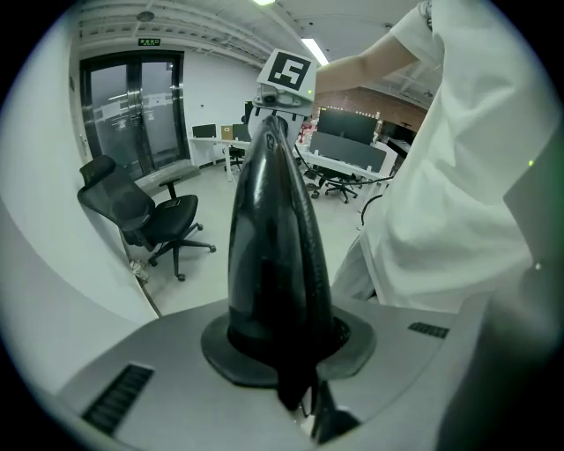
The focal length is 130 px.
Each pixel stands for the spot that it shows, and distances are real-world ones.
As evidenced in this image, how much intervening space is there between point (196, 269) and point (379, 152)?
2.14 m

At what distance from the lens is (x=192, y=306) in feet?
2.51

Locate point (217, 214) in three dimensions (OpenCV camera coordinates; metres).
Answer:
(-0.857, -0.096, 1.571)

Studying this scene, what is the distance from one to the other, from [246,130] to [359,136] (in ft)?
4.75

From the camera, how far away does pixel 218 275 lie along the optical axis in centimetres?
99.6

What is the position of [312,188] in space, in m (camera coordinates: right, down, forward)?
(0.460, -0.563, 2.196)

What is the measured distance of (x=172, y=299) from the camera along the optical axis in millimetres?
762

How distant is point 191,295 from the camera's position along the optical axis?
0.83 m

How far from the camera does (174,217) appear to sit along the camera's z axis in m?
0.81

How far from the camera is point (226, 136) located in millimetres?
1744

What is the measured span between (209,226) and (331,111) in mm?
1870

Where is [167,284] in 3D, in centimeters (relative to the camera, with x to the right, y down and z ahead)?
(-97.2, 52.3, 83.1)

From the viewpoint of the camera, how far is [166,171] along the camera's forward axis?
2.06m

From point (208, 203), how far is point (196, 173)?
1335 mm

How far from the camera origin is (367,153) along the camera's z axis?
1230 mm

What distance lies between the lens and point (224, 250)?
3.895 feet
